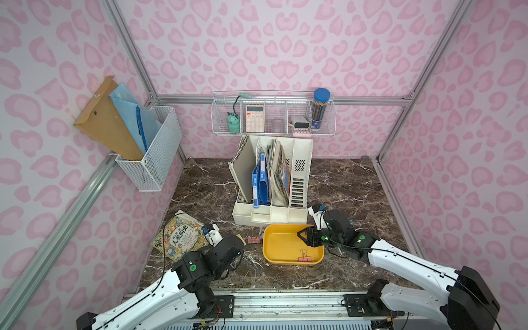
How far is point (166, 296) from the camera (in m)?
0.461
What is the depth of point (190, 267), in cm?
50.0
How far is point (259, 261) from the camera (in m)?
0.857
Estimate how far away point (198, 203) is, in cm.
104.0
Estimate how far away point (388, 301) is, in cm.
61.0
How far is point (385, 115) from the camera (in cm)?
105.9
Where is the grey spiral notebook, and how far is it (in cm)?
(241, 163), 86.8 cm
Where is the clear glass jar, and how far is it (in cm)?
(277, 126), 97.2 cm
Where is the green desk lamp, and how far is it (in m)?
(233, 121), 0.926 m
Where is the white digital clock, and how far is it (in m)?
(299, 123), 0.902 m
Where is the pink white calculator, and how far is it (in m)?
(254, 118), 0.968 m
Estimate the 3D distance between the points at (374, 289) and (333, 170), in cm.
64.4
